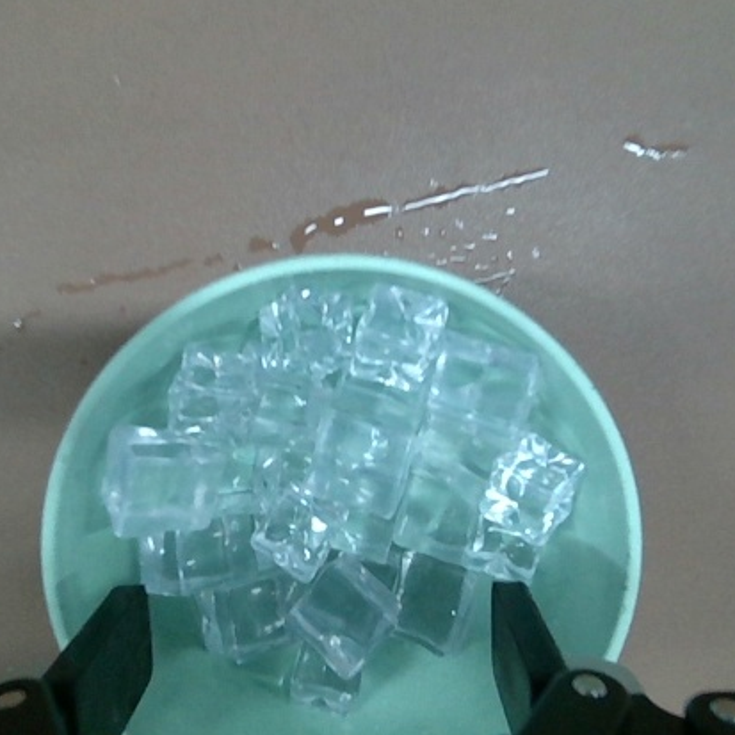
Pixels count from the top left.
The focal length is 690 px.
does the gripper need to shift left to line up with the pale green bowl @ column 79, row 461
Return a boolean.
True

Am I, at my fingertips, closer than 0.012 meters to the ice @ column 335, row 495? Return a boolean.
False

